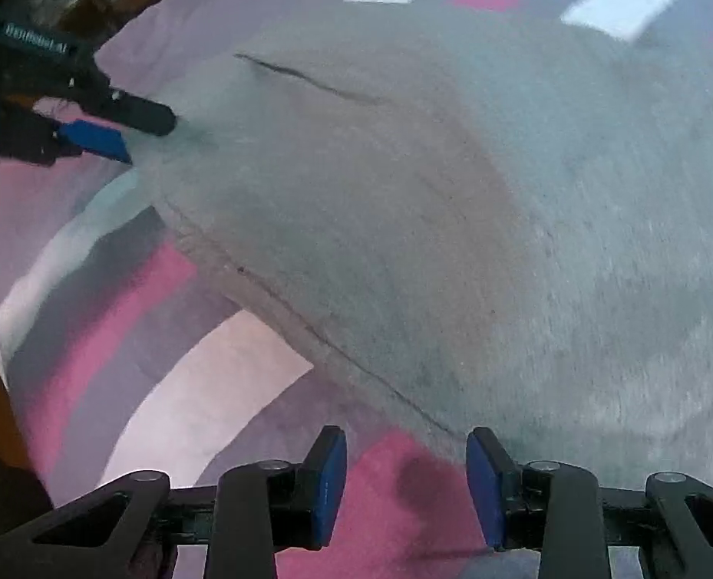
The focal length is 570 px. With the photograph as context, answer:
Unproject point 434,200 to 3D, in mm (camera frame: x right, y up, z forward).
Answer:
(31, 36, 229)

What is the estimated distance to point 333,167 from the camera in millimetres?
264

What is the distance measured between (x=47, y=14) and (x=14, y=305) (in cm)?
181.9

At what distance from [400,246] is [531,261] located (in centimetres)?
5.3

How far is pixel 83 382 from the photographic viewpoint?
262 millimetres

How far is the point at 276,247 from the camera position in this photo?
0.822 ft

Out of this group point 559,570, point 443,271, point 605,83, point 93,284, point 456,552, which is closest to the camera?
point 559,570

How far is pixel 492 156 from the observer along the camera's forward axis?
22.7 centimetres

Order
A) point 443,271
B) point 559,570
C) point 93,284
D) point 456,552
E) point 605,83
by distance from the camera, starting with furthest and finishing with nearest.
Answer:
point 93,284 > point 605,83 > point 443,271 > point 456,552 > point 559,570

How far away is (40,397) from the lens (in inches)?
10.62

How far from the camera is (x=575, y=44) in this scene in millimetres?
278

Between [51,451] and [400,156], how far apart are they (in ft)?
0.72

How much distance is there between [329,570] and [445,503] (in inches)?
1.72

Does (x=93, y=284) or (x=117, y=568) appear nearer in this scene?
(x=117, y=568)

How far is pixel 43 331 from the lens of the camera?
0.30 m

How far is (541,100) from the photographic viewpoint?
0.816ft

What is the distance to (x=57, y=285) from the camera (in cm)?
31.9

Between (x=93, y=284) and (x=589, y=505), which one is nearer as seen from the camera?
(x=589, y=505)

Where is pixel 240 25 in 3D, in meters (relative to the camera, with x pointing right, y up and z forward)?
(-0.111, 0.243, 0.486)

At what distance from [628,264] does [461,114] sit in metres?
0.10

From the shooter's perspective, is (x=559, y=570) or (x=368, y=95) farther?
(x=368, y=95)

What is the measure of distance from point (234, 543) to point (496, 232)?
0.16 m

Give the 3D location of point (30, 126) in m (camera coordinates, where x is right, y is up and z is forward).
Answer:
(-0.185, 0.092, 0.277)
